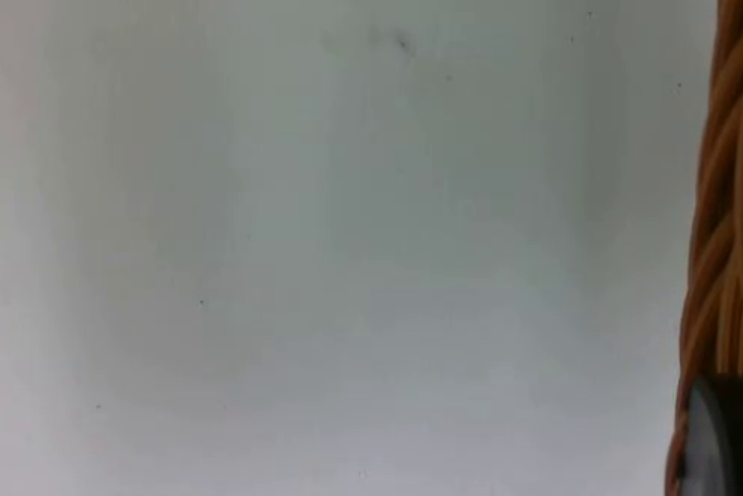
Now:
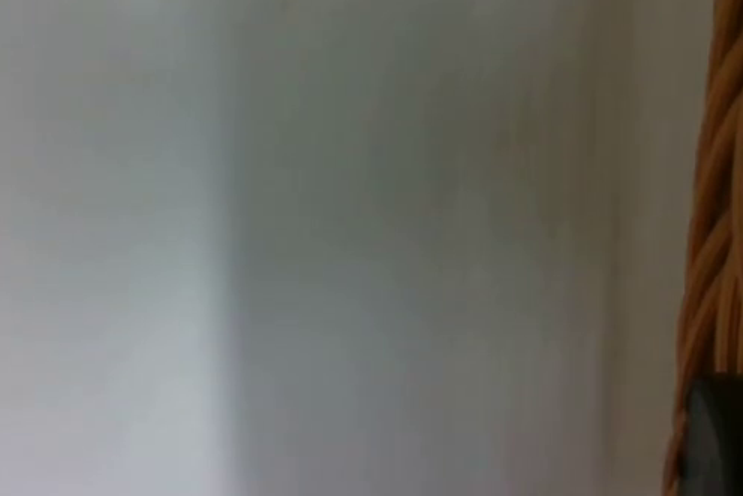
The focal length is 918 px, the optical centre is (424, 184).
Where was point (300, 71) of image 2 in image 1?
[452, 116]
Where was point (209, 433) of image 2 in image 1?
[390, 317]
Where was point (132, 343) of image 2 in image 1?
[356, 257]
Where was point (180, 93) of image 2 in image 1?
[392, 123]
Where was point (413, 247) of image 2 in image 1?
[506, 224]
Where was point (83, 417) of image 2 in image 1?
[329, 294]
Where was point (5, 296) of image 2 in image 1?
[299, 221]
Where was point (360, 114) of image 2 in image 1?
[482, 143]
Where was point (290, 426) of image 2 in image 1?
[432, 321]
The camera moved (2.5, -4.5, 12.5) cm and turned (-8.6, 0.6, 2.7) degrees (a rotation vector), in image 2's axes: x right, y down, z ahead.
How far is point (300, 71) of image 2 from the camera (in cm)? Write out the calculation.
In image 1: (452, 116)
Lens distortion: small
Corrected for the turn = (452, 116) rotated by (8.6, -0.6, -2.7) degrees = (436, -26)
Shift in x = 436 - 300 = 136 px
Pixels from centre = 436 - 424 = 12 px
Depth = (focal length * move right - pixels from centre * move ahead) / shift = (918 * 2.5 - 12 * 12.5) / 136 = (2295 - 150) / 136 = 2145 / 136 = 15.8 cm
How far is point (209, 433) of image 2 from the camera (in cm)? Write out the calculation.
In image 1: (390, 317)
Lens distortion: small
Corrected for the turn = (390, 317) rotated by (8.6, -0.6, -2.7) degrees = (384, 180)
Shift in y = 180 - 433 = -253 px
Pixels from centre = 180 - 184 = -4 px
Depth = (focal length * move down - pixels from centre * move ahead) / shift = (918 * (-4.5) - (-4) * 12.5) / (-253) = (-4131 - (-50)) / (-253) = -4081 / (-253) = 16.1 cm
